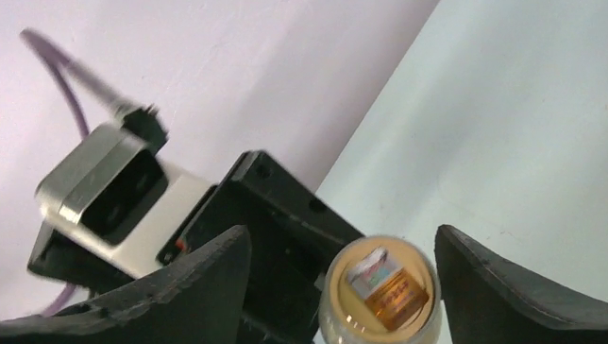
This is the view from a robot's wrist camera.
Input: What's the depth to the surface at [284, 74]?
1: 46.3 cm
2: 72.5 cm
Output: 2
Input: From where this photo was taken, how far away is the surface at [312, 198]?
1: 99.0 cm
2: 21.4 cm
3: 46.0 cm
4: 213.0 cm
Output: 2
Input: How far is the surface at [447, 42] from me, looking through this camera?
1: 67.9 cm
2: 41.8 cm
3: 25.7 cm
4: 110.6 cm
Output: 1
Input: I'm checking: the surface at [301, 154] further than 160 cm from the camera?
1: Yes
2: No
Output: 2
